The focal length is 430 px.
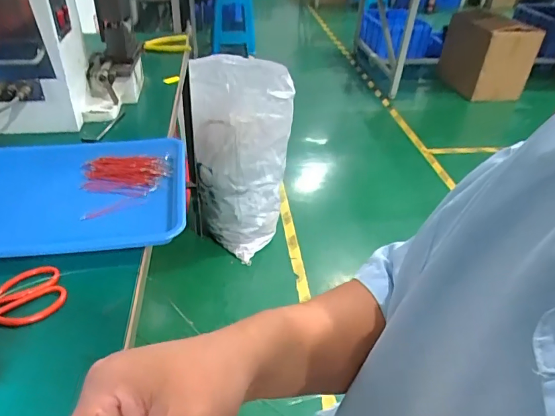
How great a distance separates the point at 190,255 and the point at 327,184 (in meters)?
0.932

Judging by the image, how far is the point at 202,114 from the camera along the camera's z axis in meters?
1.297

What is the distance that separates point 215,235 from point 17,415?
1292mm

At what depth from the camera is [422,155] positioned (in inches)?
92.28

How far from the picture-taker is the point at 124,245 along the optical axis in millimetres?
501

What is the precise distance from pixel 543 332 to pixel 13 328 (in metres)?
0.443

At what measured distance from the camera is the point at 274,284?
59.84 inches

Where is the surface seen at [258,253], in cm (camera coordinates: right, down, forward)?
(-7.0, 16.8, 156.3)

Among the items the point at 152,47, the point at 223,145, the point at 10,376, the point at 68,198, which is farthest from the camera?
the point at 223,145

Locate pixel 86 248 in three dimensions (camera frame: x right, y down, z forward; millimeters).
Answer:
(-229, 49, 498)

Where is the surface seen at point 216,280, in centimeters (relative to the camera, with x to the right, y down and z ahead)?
(-21.4, 25.3, 148.0)

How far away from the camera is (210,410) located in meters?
0.222

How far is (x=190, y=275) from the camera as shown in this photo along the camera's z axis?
1446mm

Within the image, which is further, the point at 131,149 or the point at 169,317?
the point at 169,317

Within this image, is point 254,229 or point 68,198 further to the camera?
point 254,229

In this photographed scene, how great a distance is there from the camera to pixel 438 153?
2105mm

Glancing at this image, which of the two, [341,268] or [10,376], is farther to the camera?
[341,268]

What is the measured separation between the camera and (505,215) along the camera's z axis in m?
0.254

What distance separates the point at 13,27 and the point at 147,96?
0.469 metres

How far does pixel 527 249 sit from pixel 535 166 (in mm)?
49

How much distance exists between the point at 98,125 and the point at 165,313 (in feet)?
2.533

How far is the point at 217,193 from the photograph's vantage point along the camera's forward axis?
145.2 centimetres

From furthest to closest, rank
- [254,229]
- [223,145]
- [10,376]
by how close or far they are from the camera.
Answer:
[254,229]
[223,145]
[10,376]
